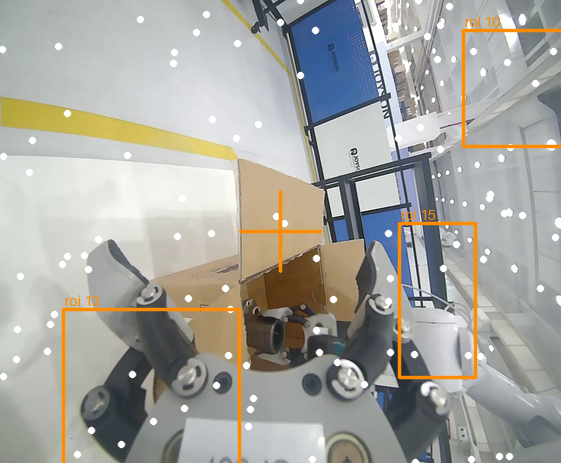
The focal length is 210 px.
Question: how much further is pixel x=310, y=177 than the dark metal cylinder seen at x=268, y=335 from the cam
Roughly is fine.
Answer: 8ft.

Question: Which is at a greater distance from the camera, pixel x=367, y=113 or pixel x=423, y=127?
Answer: Pixel x=423, y=127.

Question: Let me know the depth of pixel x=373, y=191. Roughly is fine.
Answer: 9ft.

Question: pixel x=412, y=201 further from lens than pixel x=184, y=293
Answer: Yep.

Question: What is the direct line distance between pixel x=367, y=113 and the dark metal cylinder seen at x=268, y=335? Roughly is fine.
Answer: 10ft.

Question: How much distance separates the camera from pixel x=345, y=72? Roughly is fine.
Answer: 9ft.

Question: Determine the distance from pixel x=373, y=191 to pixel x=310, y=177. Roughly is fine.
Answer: 3ft.

